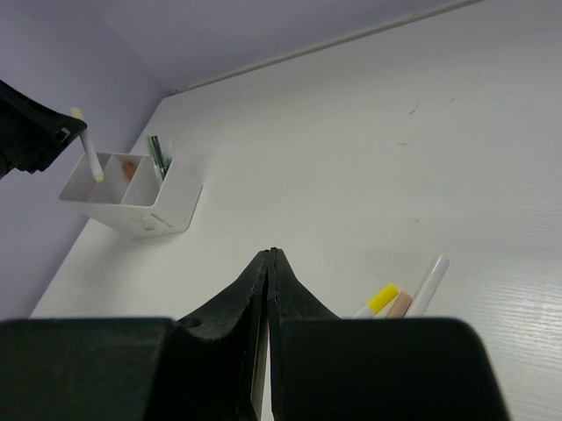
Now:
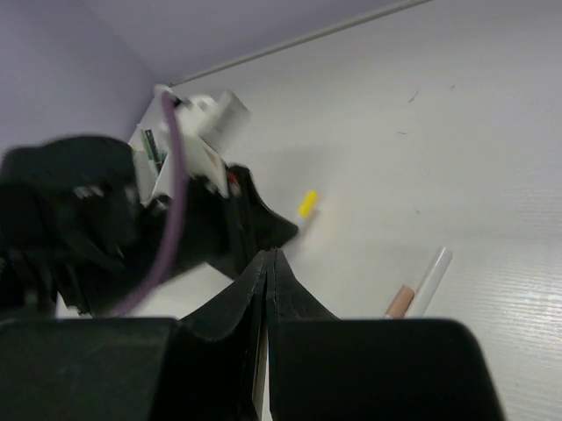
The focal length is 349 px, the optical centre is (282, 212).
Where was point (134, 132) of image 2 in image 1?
[139, 138]
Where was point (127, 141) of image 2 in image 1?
[132, 146]
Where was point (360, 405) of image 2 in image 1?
on the gripper
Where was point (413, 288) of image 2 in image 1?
[410, 295]
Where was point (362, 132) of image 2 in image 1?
[362, 142]
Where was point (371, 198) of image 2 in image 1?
[370, 206]
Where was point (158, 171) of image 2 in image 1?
[163, 176]
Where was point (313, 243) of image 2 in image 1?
[312, 249]
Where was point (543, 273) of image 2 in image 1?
[537, 282]
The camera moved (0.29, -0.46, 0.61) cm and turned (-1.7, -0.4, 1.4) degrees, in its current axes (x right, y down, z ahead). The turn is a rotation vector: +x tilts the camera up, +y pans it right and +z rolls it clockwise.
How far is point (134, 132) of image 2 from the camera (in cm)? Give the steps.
Match in image 1: (139, 138)
Lens distortion: small
Without the rotation = (139, 138) rotated by (1.7, 0.4, -1.4) degrees = (139, 131)
Parallax in x = 139 - 134 = 5 px, too small to triangulate
Depth by eye ~ 81.4 cm
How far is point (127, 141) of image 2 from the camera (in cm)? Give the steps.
Match in image 1: (132, 146)
Lens distortion: small
Without the rotation = (132, 146) rotated by (1.7, 0.4, -1.4) degrees = (132, 139)
Parallax in x = 132 - 127 = 5 px, too small to triangulate
Depth by eye ~ 82.1 cm
